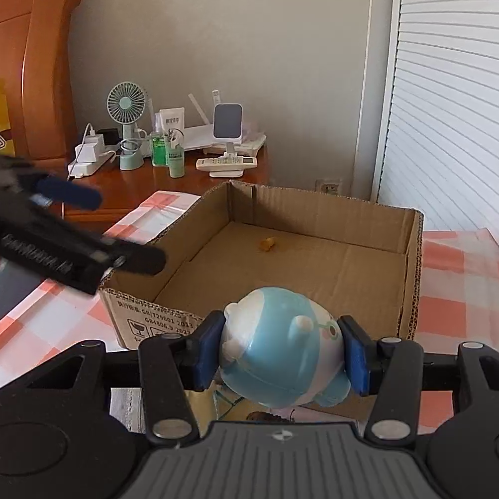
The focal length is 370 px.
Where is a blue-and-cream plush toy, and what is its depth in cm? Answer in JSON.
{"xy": [282, 349], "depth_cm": 10.6}
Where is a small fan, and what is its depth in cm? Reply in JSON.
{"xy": [127, 100], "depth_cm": 78.1}
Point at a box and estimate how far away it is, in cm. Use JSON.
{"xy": [351, 254], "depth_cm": 44.8}
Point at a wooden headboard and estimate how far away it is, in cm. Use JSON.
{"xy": [6, 26], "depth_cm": 66.3}
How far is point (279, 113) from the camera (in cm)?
101.9
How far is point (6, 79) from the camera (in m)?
0.70
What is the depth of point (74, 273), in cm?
14.9
